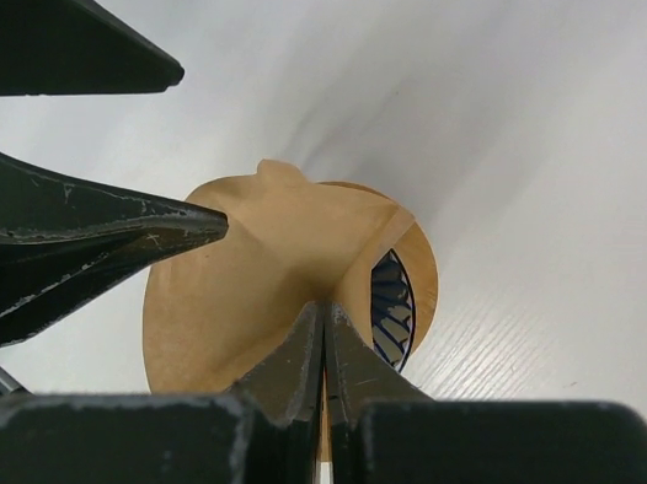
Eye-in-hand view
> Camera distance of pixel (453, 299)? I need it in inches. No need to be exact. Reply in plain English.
About 15 inches from the camera.
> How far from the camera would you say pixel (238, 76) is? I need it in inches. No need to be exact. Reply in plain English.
It's 15 inches away.
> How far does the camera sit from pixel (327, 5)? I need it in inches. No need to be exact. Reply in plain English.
About 15 inches.
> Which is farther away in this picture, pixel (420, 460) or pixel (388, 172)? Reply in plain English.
That's pixel (388, 172).
